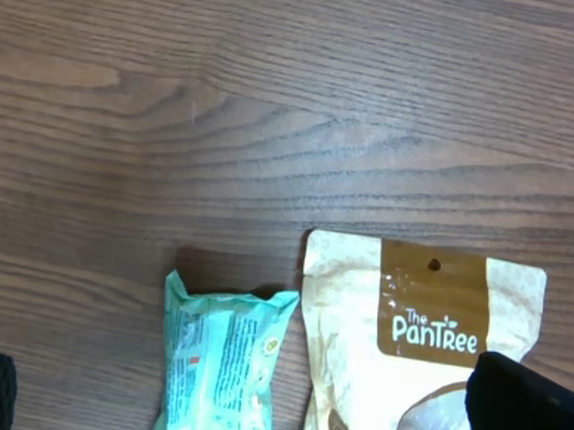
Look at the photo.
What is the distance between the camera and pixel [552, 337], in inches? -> 12.8 in
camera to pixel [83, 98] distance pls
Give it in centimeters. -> 27.4 cm
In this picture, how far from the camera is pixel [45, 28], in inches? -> 10.5 in
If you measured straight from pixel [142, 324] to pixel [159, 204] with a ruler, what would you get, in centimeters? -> 7.5 cm
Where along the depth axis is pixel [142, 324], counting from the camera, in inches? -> 11.4 in
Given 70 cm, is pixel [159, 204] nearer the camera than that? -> Yep
